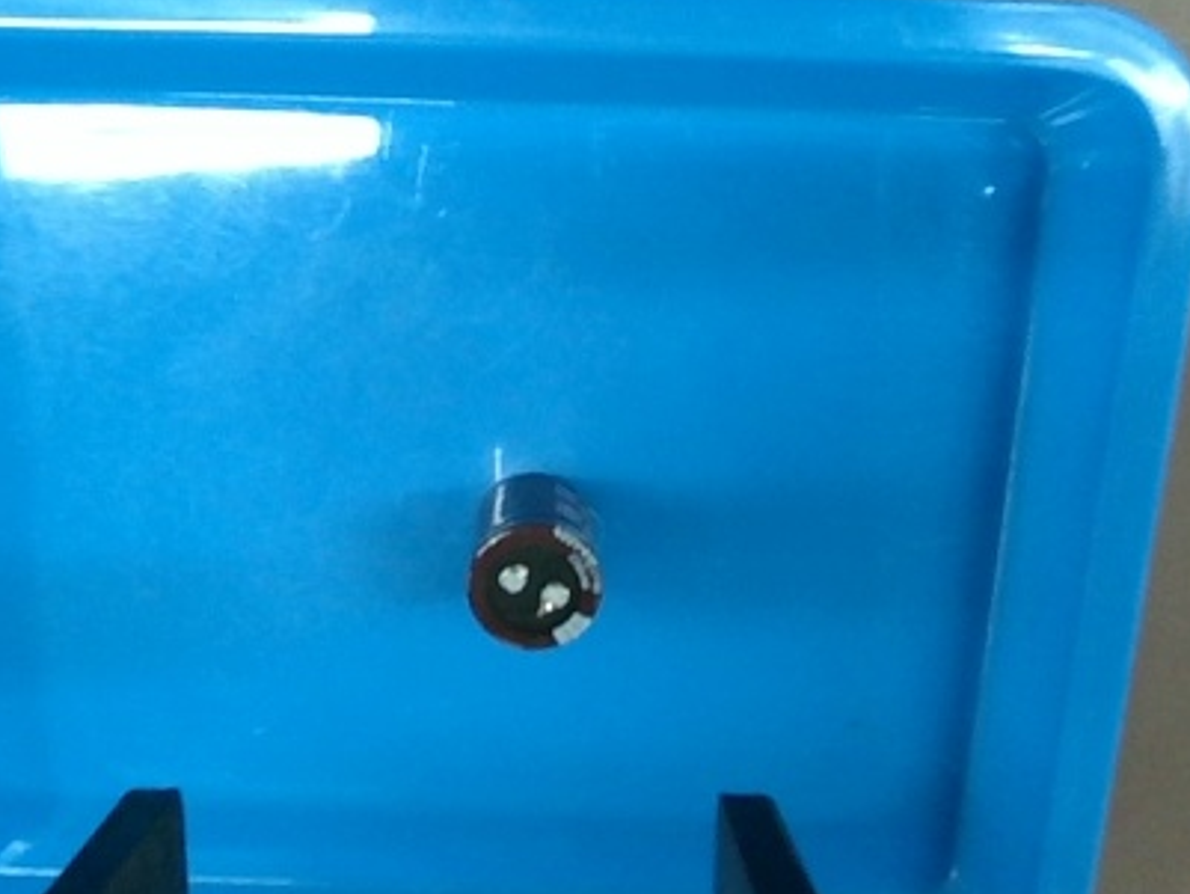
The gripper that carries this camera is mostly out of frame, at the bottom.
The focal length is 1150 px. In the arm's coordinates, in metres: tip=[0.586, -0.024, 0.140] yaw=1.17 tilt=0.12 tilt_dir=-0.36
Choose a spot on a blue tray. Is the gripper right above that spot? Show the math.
Blue tray: pixel (164, 295)
Where the gripper would land: (472, 629)
Offset right in the image ≈ -0.076 m
Offset up in the image ≈ 0.074 m
Image right, in the arm's axes = (cos(yaw), sin(yaw)) = (cos(1.17), sin(1.17)) = (0.390, 0.921)
Image up, in the arm's axes = (-sin(yaw), cos(yaw)) = (-0.921, 0.390)
Move = offset right × image right + offset up × image up = -0.076 × (0.390, 0.921) + 0.074 × (-0.921, 0.390) = (-0.098, -0.041) m
Goal = tip + move = (0.586, -0.024) + (-0.098, -0.041) = (0.488, -0.065) m
Distance to move = √((-0.098)² + (-0.041)²) = 0.106 m
Lined up (within 0.02 m)? 0.106 ≥ 0.02, so no
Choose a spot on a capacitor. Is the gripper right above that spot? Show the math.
Capacitor: pixel (532, 565)
Where the gripper would land: (472, 629)
Offset right in the image ≈ 0.014 m
Offset up in the image ≈ 0.016 m
Image right, in the arm's axes = (cos(yaw), sin(yaw)) = (cos(1.17), sin(1.17)) = (0.390, 0.921)
Image up, in the arm's axes = (-sin(yaw), cos(yaw)) = (-0.921, 0.390)
Move = offset right × image right + offset up × image up = 0.014 × (0.390, 0.921) + 0.016 × (-0.921, 0.390) = (-0.009, 0.019) m
Goal = tip + move = (0.586, -0.024) + (-0.009, 0.019) = (0.577, -0.005) m
Distance to move = √((-0.009)² + 0.019²) = 0.021 m
Lined up (within 0.02 m)? 0.021 ≥ 0.02, so no
